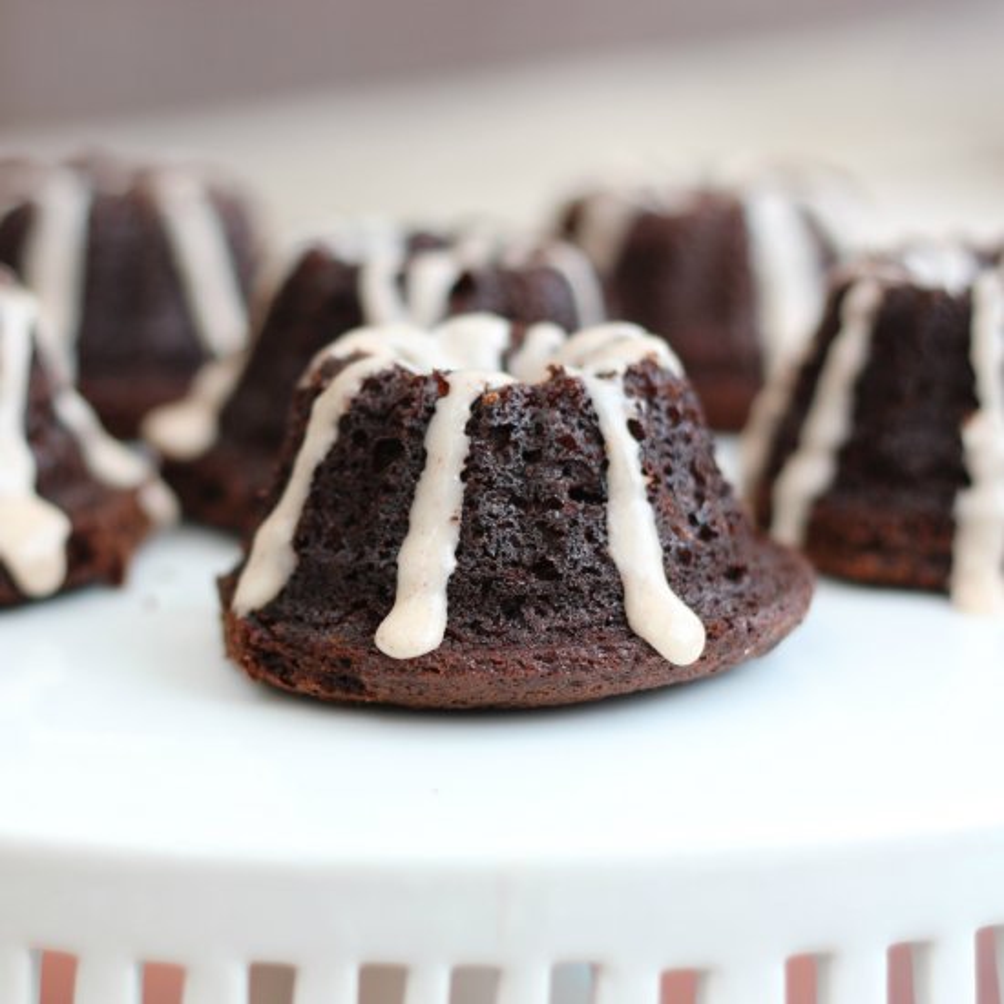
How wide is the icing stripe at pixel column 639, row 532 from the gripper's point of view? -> 0.6 cm
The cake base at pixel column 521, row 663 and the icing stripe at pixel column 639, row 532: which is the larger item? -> the cake base
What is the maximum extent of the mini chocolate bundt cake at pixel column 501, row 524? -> 6.5 cm
